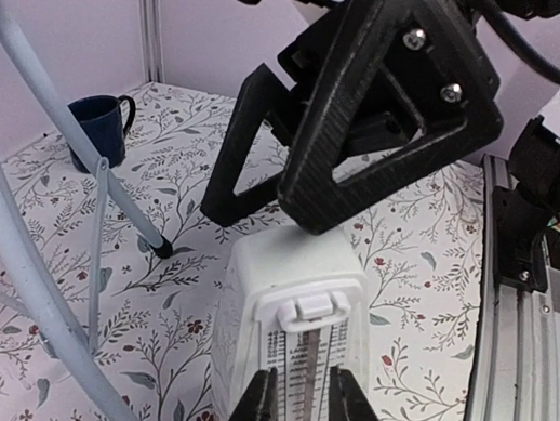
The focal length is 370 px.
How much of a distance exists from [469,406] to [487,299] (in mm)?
127

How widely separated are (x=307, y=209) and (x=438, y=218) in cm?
39.5

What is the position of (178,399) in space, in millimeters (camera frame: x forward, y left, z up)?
(254, 80, -146)

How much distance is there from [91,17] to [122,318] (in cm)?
59.4

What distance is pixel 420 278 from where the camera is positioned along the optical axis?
360 mm

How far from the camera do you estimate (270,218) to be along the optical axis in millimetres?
425

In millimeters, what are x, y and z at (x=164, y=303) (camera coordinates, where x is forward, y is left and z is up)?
(324, 107, -86)

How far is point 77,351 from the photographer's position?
0.445 ft

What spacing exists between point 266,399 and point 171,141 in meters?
0.53

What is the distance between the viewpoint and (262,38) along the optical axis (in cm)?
64.8

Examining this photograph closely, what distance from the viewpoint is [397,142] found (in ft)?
0.51

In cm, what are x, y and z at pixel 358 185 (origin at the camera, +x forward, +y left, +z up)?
(9.9, -2.1, 0.7)

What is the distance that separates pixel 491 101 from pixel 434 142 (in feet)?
0.09

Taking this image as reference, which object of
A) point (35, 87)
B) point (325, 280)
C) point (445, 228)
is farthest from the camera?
point (445, 228)

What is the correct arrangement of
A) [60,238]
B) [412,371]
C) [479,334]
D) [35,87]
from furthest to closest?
[60,238], [479,334], [412,371], [35,87]

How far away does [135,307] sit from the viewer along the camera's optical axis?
1.042ft

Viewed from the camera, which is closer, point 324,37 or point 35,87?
point 324,37

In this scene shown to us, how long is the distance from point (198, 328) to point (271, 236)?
0.22 meters

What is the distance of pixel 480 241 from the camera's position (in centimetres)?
40.6

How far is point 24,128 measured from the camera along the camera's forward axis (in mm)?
548

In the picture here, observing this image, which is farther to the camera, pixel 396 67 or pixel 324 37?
pixel 324 37

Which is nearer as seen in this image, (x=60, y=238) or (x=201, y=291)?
(x=201, y=291)

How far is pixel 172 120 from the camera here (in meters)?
0.61
